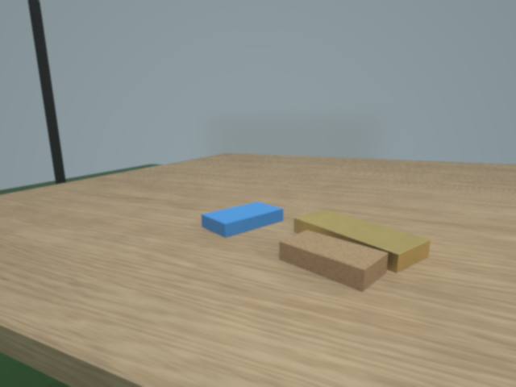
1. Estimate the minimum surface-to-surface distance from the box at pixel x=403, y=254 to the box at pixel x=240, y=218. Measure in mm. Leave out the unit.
43
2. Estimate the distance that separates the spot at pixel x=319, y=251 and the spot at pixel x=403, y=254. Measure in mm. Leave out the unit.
82
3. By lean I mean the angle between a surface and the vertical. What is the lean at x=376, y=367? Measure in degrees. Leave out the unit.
90
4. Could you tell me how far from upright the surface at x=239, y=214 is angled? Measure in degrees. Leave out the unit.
89
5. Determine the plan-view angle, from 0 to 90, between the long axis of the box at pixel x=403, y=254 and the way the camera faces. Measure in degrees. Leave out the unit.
36
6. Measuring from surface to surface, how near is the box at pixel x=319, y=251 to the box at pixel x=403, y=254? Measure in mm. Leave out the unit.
7
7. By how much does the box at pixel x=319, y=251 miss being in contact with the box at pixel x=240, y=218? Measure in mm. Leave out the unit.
87
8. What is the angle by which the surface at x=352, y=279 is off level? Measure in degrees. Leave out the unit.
90
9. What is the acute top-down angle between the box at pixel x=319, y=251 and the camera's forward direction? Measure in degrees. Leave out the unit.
46
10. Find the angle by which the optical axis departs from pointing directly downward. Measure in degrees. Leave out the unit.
77
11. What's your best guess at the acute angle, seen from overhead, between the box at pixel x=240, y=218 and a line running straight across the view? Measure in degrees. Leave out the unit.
41
